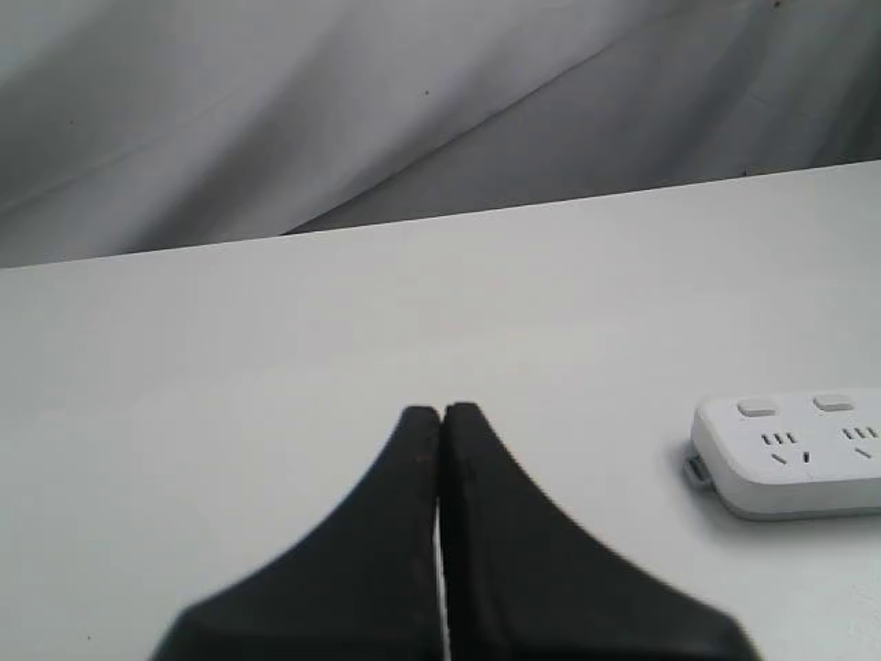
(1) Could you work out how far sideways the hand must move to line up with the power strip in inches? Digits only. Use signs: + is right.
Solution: +6.7
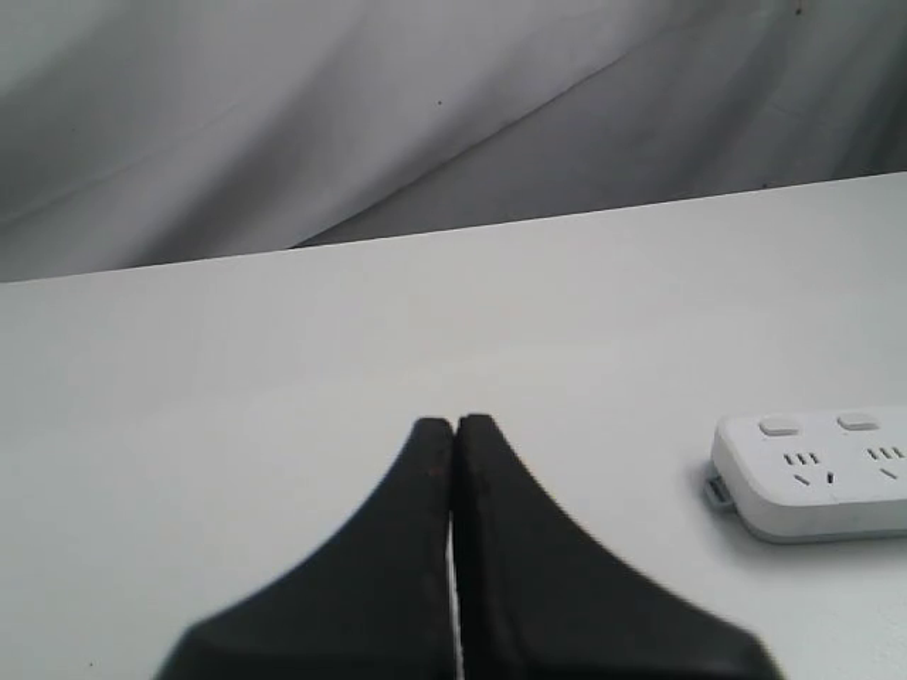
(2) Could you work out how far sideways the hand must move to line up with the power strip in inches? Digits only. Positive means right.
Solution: +6.8
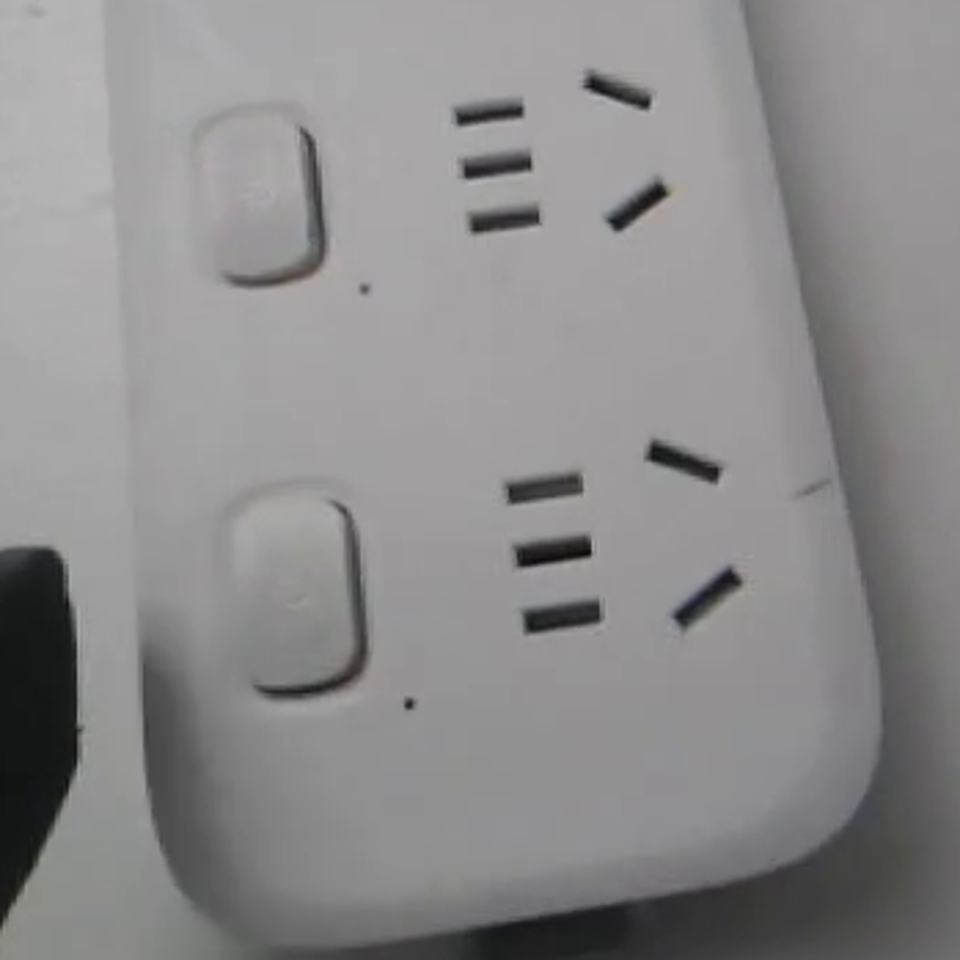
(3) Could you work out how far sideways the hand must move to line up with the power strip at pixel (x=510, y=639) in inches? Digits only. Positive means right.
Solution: -0.4
